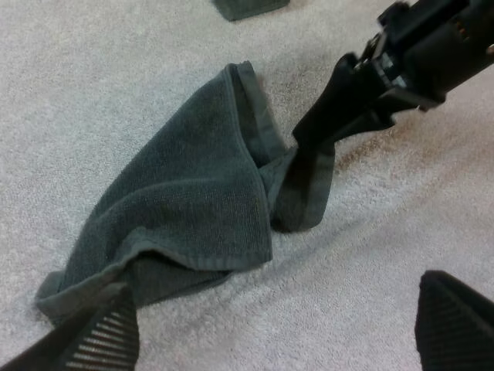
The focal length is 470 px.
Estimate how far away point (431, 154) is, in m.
0.49
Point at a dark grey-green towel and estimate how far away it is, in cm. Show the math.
Pixel: (184, 216)
Edges: (128, 165), (220, 281)
Apparent span = sqrt((220 - 128)**2 + (281 - 165)**2) = 148 px
Physical span ~ 11.9 cm
Distance from the camera = focal length * physical span / apparent span = 470 * 11.9 / 148 = 37.8 cm
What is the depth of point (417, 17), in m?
0.28
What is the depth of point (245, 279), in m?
0.38
